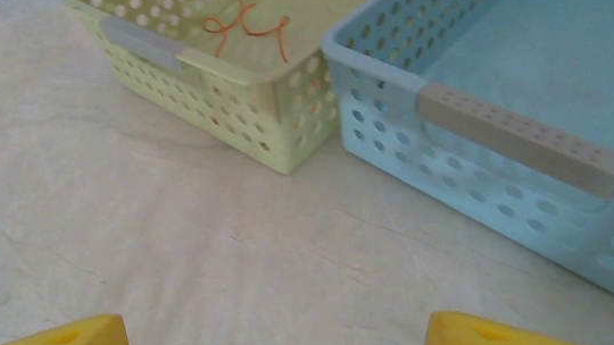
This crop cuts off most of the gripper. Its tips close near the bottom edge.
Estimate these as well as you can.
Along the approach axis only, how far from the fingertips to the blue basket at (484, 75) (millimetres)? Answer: Approximately 242 millimetres.
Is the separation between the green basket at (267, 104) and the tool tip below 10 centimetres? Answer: No.
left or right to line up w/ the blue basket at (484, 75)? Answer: Right.
